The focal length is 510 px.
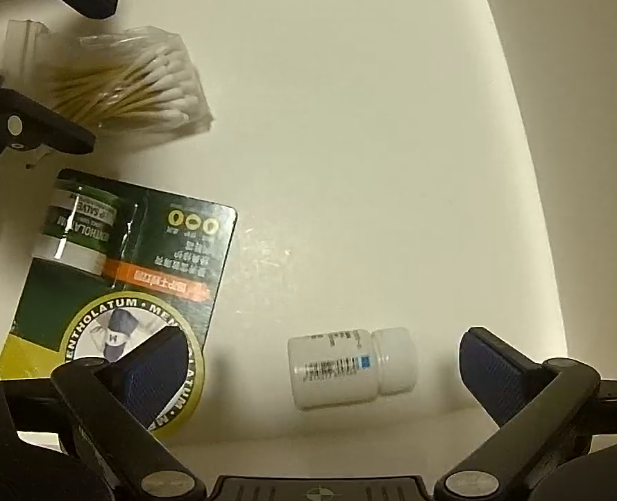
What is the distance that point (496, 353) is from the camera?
0.117 m

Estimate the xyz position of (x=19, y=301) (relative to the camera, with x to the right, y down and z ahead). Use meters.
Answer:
(-0.131, 0.025, 0.210)

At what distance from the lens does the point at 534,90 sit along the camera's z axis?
21.3cm

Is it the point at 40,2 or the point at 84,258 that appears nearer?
the point at 84,258

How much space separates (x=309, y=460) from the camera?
0.205m

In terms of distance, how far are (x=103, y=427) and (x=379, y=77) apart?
0.676 feet

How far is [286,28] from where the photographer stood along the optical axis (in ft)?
0.779

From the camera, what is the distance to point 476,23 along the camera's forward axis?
0.786 feet

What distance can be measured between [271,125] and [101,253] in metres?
0.093

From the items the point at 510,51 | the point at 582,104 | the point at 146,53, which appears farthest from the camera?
the point at 510,51

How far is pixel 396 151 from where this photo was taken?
0.228m

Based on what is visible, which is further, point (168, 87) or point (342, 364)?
point (168, 87)

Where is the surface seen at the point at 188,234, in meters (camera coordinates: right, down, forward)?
(-0.051, -0.006, 0.219)

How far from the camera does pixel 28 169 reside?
0.224 metres

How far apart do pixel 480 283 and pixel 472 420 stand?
0.198 feet

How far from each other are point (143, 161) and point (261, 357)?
0.102 m

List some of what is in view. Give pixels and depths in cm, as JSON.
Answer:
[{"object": "green Mentholatum blister card", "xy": [127, 265], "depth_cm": 21.6}, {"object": "small white pill bottle", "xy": [352, 368], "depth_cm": 18.6}]

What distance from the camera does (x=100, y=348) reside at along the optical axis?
20.8 centimetres
